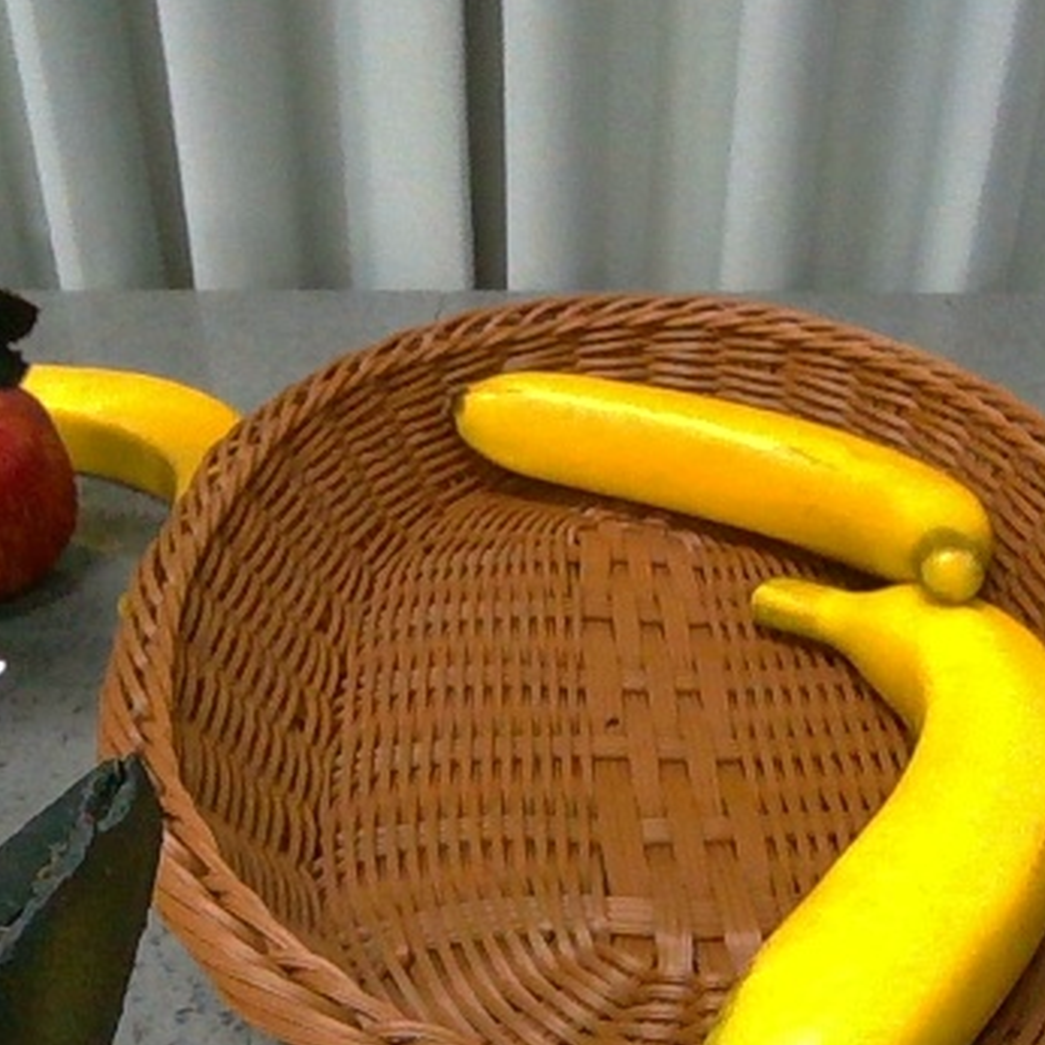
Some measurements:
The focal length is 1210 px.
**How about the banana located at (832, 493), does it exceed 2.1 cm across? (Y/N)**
Y

